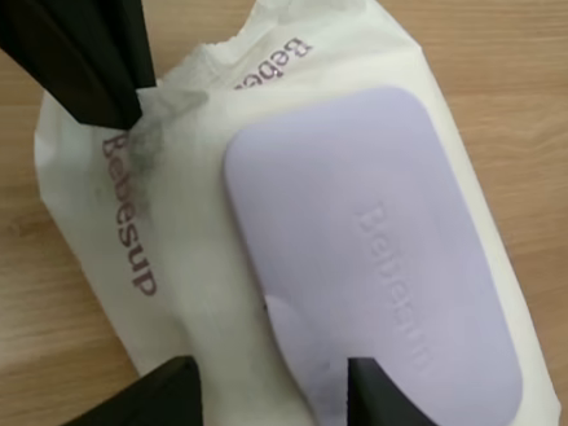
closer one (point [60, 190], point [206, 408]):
point [206, 408]
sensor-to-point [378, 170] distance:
0.131 m
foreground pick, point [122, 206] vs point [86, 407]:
point [122, 206]
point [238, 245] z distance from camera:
0.122 m
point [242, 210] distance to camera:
0.120 m
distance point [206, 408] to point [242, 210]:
0.051 m
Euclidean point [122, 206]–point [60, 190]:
0.024 m
